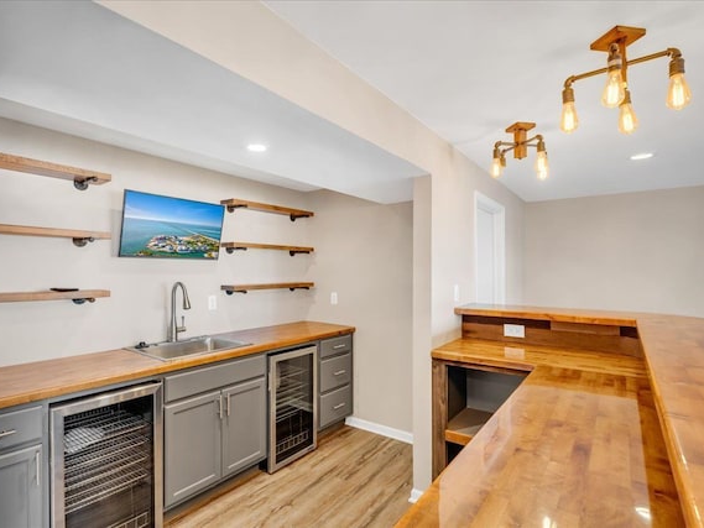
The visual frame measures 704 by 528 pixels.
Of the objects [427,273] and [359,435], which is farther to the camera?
[359,435]

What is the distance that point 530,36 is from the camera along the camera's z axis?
1.49m

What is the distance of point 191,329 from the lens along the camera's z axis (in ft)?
9.77

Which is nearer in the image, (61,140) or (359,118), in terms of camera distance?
(359,118)

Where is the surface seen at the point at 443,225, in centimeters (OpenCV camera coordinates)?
(63, -27, 267)

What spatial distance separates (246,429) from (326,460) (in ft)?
2.60

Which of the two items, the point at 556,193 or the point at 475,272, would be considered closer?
the point at 475,272

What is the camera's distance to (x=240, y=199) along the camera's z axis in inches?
133

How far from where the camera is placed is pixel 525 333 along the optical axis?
2.63 metres

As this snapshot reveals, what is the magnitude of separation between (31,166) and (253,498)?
7.78 feet

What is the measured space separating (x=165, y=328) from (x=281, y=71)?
2.17 meters

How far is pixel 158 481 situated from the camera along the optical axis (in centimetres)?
216

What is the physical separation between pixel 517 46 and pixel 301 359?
2.59 meters

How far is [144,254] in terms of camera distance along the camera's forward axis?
2.66 m

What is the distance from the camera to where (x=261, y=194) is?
363cm

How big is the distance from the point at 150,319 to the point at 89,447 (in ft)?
3.09

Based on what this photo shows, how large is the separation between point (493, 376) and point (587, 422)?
138cm

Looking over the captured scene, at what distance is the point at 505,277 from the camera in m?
4.10

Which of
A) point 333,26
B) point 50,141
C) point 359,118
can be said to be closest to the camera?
point 333,26

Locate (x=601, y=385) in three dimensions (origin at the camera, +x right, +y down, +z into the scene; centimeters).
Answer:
(111, 54, 175)

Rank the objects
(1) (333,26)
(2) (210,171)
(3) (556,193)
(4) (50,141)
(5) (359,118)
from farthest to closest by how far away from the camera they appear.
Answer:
1. (3) (556,193)
2. (2) (210,171)
3. (4) (50,141)
4. (5) (359,118)
5. (1) (333,26)

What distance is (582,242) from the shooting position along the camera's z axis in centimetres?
460

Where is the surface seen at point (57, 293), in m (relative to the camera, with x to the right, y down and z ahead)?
(-1.65, 0.17, 2.10)
